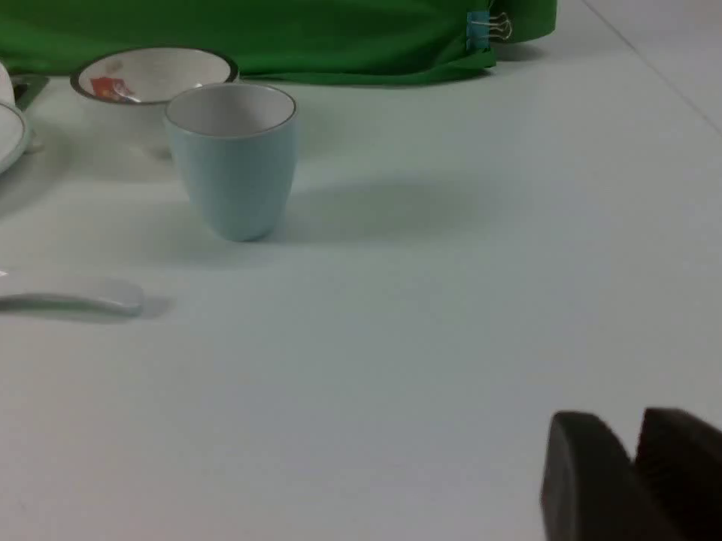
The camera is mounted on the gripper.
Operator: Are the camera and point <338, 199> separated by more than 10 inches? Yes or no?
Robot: Yes.
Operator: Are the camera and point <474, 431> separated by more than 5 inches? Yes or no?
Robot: Yes.
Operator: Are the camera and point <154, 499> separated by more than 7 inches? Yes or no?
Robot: Yes.
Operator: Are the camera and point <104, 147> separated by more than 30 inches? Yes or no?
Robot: No.
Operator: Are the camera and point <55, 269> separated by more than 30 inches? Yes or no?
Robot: No.
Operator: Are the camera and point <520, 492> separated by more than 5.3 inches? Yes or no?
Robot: Yes.
